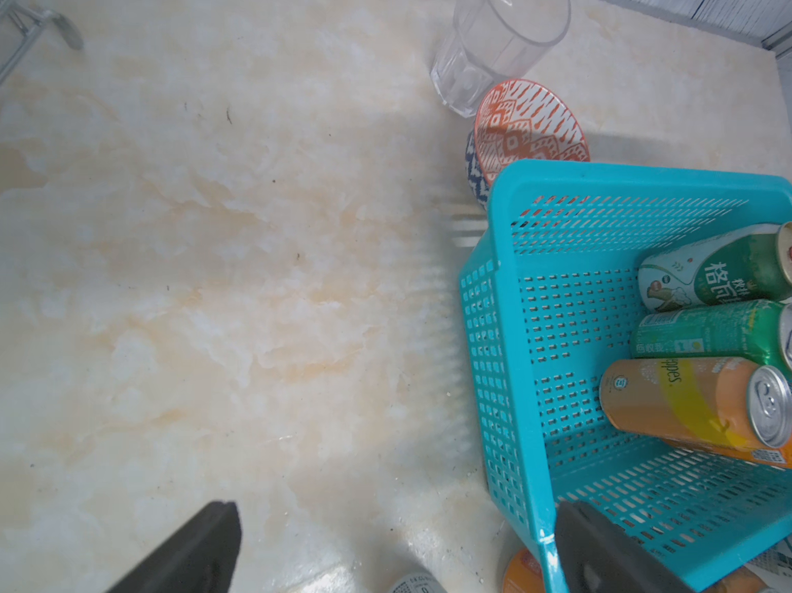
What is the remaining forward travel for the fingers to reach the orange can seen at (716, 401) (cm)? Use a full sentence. In the gripper's forward direction, the gap from the tips to the orange can seen at (716, 401) measures 12.7 cm.
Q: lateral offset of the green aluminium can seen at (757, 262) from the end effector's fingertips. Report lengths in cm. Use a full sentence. Measured sideways from the fingers, the position of the green aluminium can seen at (757, 262) is 29.3 cm to the right.
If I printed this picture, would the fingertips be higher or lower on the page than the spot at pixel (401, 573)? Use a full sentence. The fingertips are higher in the picture.
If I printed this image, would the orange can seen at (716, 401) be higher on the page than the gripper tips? Yes.
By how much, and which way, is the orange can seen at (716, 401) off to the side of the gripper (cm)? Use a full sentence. Laterally, the orange can seen at (716, 401) lies away from the gripper tips by 23.2 cm to the right.
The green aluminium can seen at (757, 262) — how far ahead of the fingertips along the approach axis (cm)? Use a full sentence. The forward distance from the fingertips along the tool axis to the green aluminium can seen at (757, 262) is 19.7 cm.
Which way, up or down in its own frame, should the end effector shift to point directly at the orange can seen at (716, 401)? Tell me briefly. It's down in the gripper's frame.
